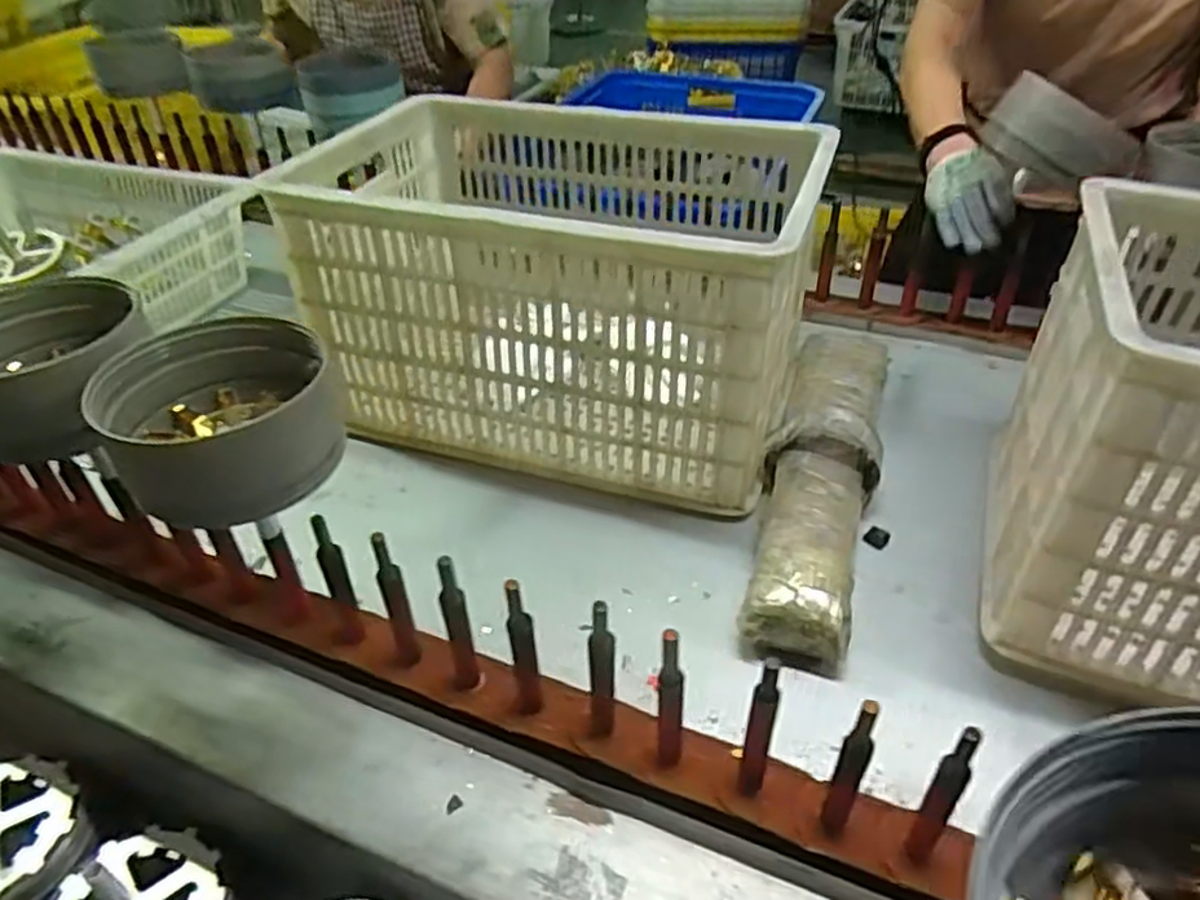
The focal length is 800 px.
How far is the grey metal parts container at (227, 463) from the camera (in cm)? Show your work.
Endpoints: (80, 410), (344, 410)
Real size ≈ 17.0 cm
Apparent size = 344 − 80 = 264 px
Depth = focal length × real size / apparent size = 800 × 17.0 / 264 = 51.5 cm
